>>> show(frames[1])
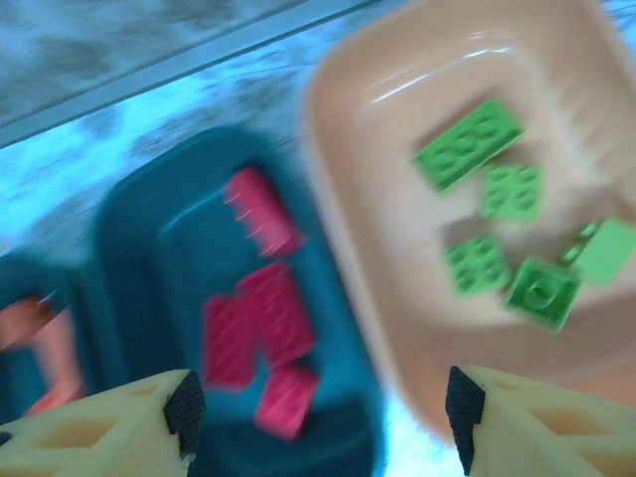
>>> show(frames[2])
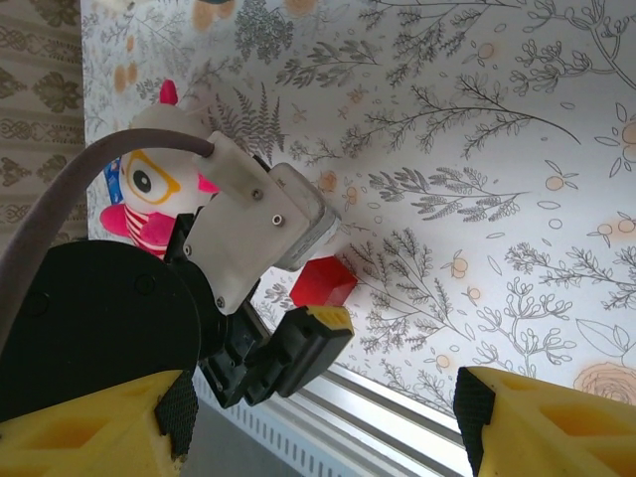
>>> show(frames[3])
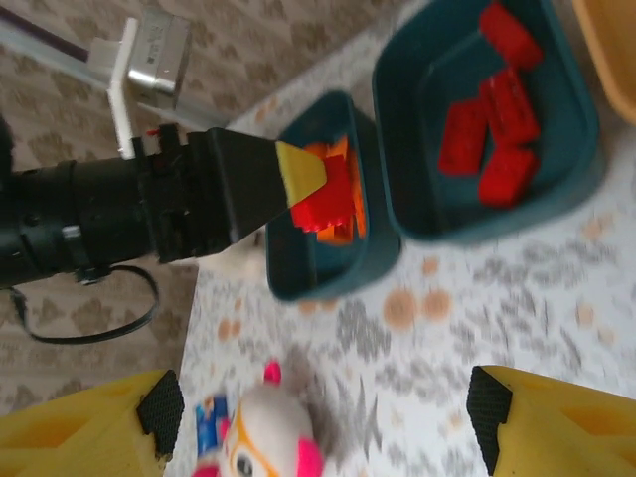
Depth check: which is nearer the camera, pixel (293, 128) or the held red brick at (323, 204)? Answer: The held red brick at (323, 204).
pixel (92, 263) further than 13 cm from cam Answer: Yes.
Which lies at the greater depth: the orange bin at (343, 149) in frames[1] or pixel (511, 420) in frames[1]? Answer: The orange bin at (343, 149) in frames[1].
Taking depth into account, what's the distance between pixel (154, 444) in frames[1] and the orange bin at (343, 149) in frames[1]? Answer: 23.4 cm.
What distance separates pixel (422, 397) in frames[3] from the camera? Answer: 34.7 cm.
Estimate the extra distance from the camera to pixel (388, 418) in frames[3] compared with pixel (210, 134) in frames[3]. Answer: 17.4 cm.
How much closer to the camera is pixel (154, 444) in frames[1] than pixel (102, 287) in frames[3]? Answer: 65.5 cm.
